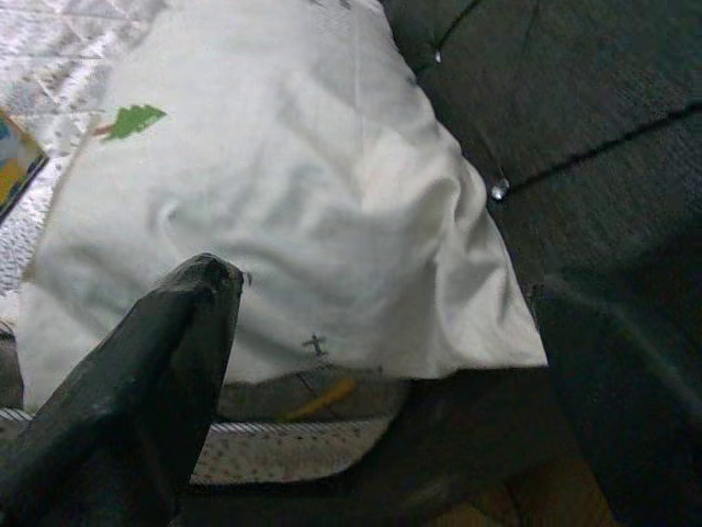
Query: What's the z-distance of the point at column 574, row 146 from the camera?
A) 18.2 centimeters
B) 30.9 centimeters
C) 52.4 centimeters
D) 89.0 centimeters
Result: B
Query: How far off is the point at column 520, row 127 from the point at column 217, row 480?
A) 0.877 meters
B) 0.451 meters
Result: B
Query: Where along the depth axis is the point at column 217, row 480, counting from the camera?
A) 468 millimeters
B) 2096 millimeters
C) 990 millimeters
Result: A
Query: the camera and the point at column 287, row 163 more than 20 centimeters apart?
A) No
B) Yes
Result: B
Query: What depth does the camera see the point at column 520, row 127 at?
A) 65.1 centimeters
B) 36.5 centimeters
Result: B
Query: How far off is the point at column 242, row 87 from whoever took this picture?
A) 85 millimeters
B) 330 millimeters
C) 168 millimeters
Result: B
